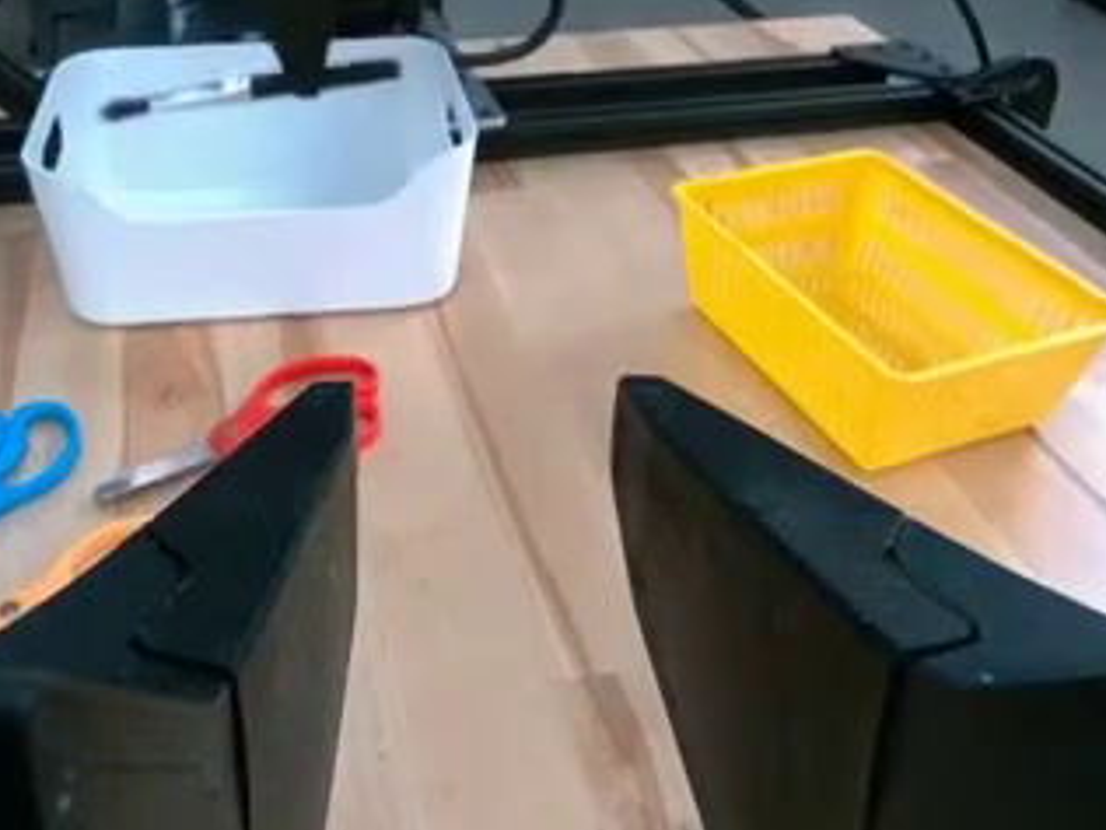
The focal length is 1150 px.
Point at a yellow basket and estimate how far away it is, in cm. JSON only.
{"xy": [915, 323], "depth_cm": 49.9}
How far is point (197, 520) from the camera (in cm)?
7.7
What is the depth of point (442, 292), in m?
0.525
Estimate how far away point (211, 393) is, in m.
0.471
